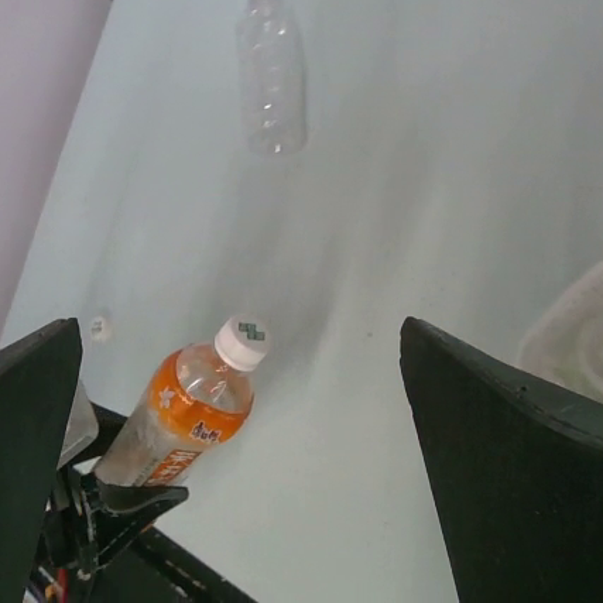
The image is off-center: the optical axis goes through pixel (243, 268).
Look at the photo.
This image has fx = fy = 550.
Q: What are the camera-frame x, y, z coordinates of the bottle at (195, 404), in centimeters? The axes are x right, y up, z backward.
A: (-2.9, -8.3, -33.3)
